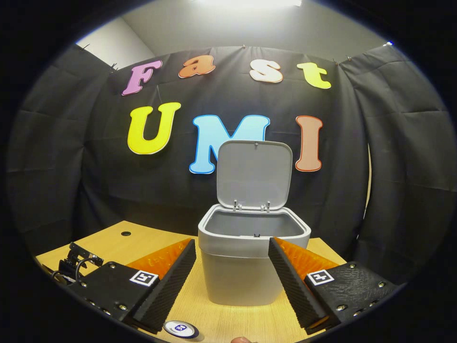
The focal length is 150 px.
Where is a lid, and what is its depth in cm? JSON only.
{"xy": [255, 162], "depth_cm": 37.2}
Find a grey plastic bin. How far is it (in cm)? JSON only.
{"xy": [251, 215], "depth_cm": 39.8}
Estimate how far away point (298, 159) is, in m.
0.63
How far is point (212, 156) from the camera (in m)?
0.62
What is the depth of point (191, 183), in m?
0.65
